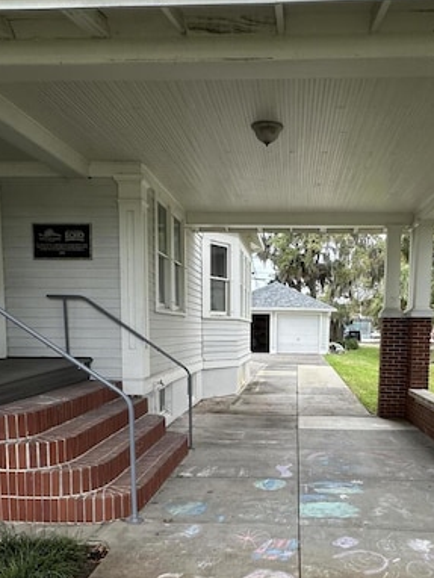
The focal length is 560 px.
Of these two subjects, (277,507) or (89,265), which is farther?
(89,265)

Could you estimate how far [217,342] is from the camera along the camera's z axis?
11318 millimetres

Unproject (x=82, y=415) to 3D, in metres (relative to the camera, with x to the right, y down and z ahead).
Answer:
(-1.27, 1.24, 5.42)

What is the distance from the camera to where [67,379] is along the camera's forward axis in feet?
20.5

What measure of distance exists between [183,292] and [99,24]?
5618 millimetres

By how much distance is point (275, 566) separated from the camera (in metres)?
3.21

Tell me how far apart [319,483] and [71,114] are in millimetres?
3940

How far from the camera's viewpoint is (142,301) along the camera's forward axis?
660 cm

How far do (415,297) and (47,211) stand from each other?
17.3 ft

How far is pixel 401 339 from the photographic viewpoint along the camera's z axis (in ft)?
28.5

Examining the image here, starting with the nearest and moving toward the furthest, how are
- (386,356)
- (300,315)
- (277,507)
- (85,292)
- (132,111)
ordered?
(277,507), (132,111), (85,292), (386,356), (300,315)

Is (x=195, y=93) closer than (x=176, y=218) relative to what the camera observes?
Yes

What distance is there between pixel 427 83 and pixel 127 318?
3.88 metres

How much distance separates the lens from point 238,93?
15.5 feet

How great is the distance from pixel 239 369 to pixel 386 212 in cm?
528

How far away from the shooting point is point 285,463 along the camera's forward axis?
18.8ft

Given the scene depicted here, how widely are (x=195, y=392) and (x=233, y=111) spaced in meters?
6.39

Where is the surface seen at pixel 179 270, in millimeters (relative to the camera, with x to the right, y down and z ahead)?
(-543, -218, 8985)

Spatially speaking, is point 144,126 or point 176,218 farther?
point 176,218

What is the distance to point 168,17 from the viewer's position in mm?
3651

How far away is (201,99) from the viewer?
4.88 metres

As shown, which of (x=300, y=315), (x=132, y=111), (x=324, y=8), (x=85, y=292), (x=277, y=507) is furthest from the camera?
(x=300, y=315)

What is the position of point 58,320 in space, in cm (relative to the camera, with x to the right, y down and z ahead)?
(-177, 41, 664)
